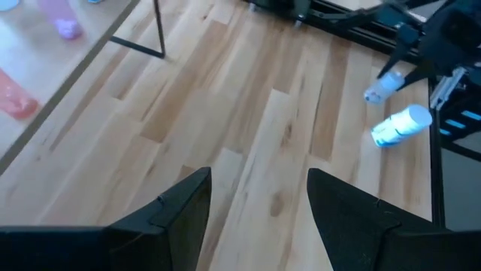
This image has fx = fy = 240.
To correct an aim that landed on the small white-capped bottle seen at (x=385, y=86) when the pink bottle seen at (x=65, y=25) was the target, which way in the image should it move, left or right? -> Left.
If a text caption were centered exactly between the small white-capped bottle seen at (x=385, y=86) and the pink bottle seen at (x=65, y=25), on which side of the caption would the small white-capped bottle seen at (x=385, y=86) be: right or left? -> Right.
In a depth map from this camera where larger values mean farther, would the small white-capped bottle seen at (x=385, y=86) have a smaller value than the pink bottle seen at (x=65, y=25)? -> No.
